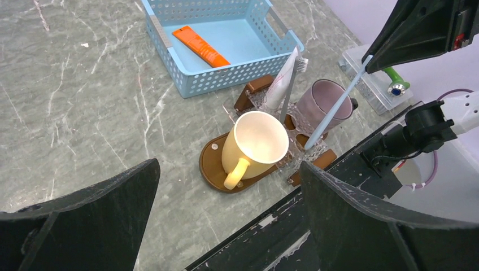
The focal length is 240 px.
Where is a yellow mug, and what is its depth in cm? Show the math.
Position in the image: (256, 144)
Opposite edges: (222, 160), (283, 127)
Apparent size = √((283 − 222)² + (160 − 127)²) = 69 px
Actual size ≈ 10.3 cm
Distance from the camera = focal length × actual size / apparent size = 240 × 10.3 / 69 = 35.8 cm
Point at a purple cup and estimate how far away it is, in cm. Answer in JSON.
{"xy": [326, 95], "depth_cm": 49.1}
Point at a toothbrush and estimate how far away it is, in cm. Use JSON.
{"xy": [300, 66], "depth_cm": 32.5}
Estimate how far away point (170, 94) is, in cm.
46.9
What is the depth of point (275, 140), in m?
0.365
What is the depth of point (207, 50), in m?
0.517
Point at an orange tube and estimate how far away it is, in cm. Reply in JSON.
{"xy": [185, 34], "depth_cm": 53.6}
